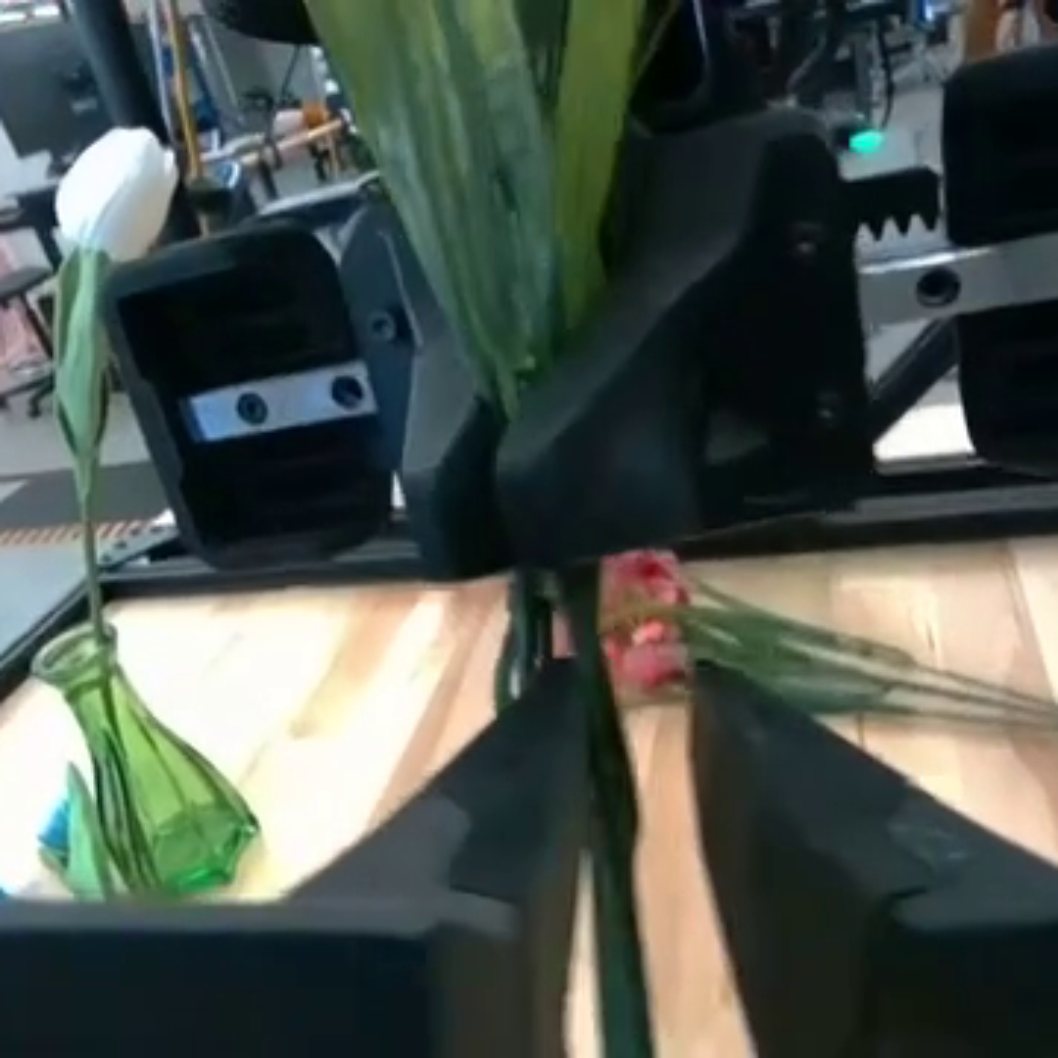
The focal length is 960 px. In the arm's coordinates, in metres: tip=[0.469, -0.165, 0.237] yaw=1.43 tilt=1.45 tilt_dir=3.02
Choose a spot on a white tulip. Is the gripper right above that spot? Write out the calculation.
White tulip: pixel (121, 177)
Going straight down, the gripper lands at: (640, 703)
Gap right in the image ≈ -0.158 m
Gap up in the image ≈ 0.273 m
Image right, in the arm's axes = (cos(yaw), sin(yaw)) = (cos(1.43), sin(1.43)) = (0.140, 0.990)
Image up, in the arm's axes = (-sin(yaw), cos(yaw)) = (-0.990, 0.140)
Move = gap right × image right + gap up × image up = -0.158 × (0.140, 0.990) + 0.273 × (-0.990, 0.140) = (-0.292, -0.118) m
Goal = tip + move = (0.469, -0.165) + (-0.292, -0.118) = (0.177, -0.283) m
Distance to move = √((-0.292)² + (-0.118)²) = 0.315 m
Lined up (within 0.02 m)? 0.315 ≥ 0.02, so no
